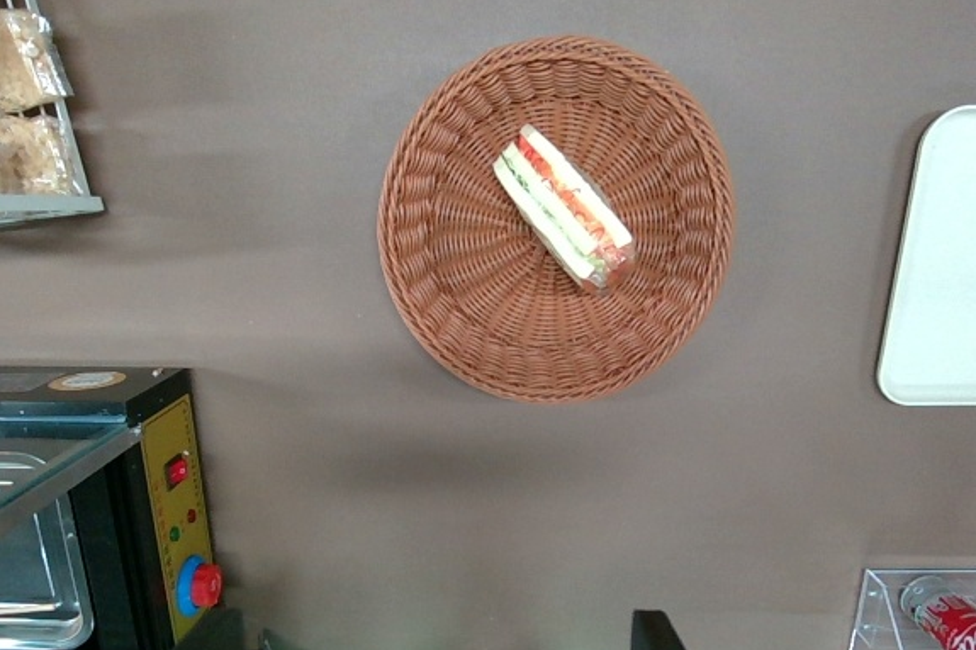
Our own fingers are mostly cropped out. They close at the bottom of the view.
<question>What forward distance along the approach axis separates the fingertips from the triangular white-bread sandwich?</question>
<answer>36.3 centimeters</answer>
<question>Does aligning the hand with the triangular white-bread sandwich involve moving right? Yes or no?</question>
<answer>Yes</answer>
